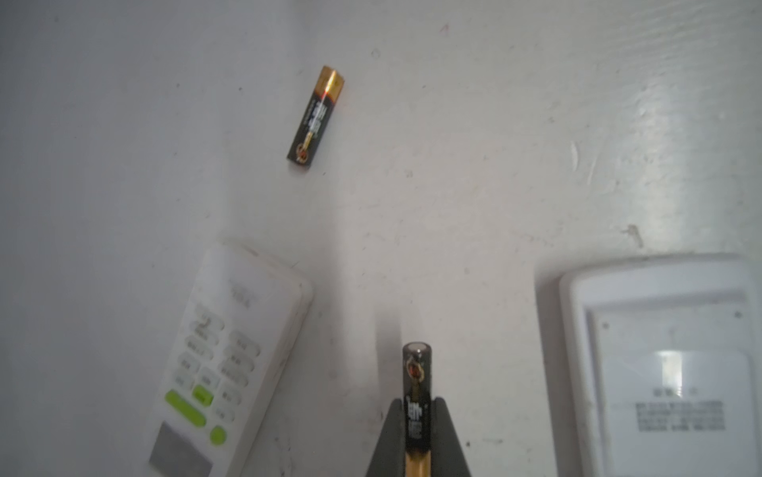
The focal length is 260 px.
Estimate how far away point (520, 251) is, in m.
0.11
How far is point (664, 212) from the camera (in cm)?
9.9
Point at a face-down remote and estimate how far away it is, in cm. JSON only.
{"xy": [660, 372], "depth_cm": 9.4}
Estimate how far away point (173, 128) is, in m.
0.16
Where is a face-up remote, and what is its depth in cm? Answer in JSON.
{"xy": [230, 359], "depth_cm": 13.5}
